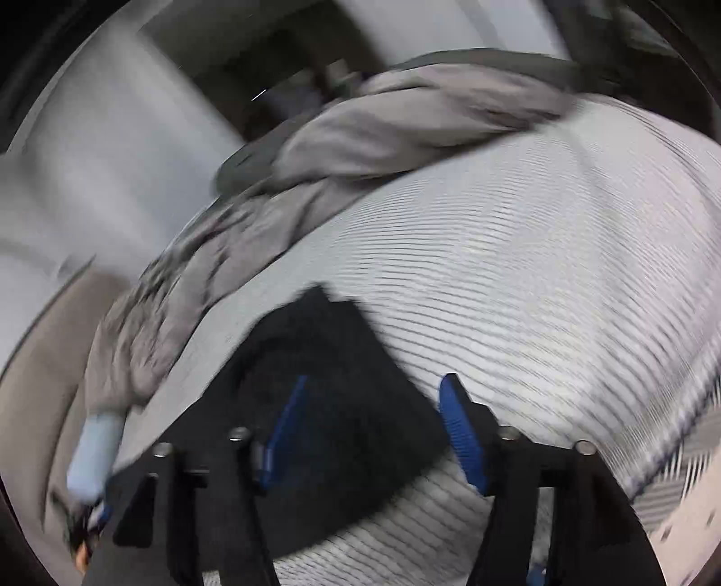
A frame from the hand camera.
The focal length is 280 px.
1. Work out how far the point at (171, 125) is from the camera's viewpoint.
about 52.2 inches
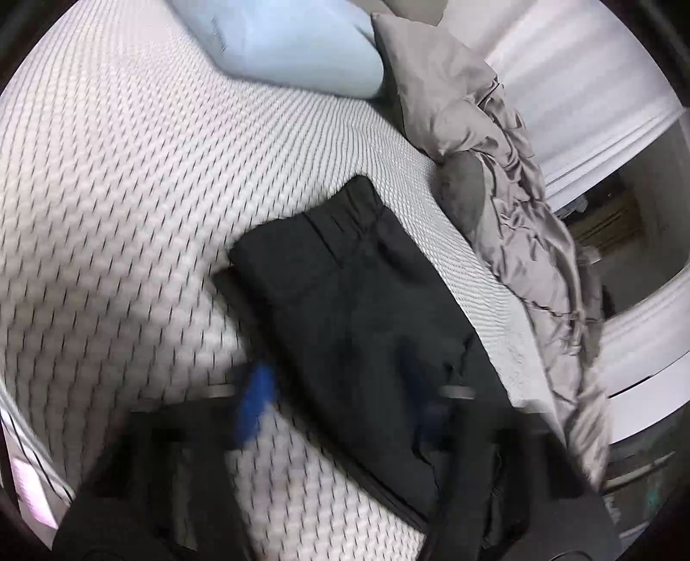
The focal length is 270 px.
2. Work out how far the point at (145, 336) is from the camera's viewpoint.
about 3.7 inches
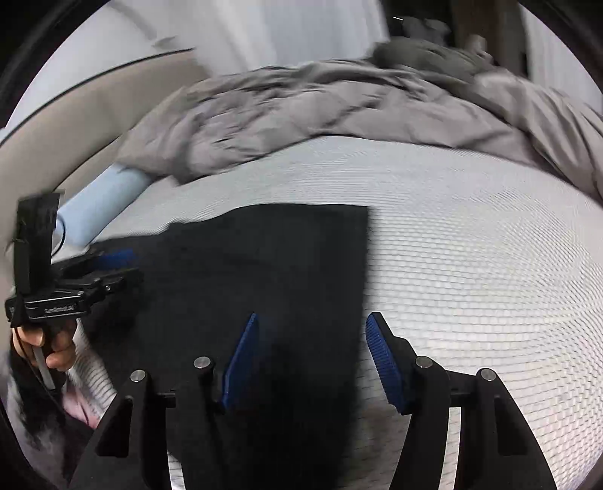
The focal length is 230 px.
3. Work out how far the point at (181, 91) is from the camera's viewpoint.
about 25.9 inches
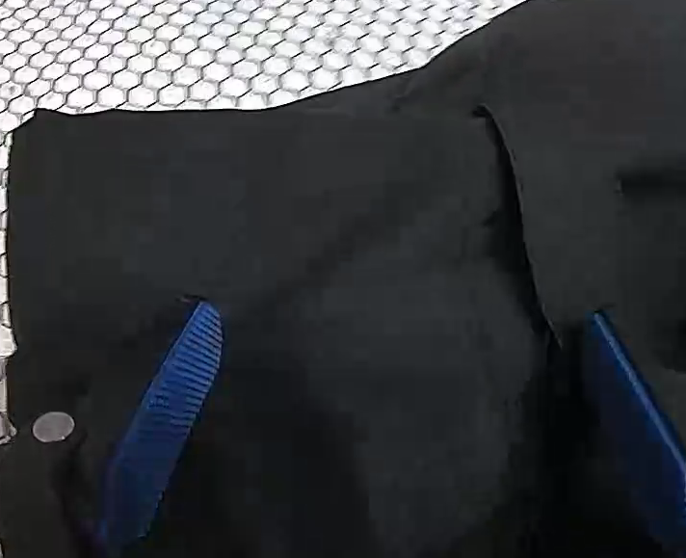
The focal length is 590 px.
4. Work out how far the point at (475, 547) is from the camera's viewpoint.
about 5.4 inches
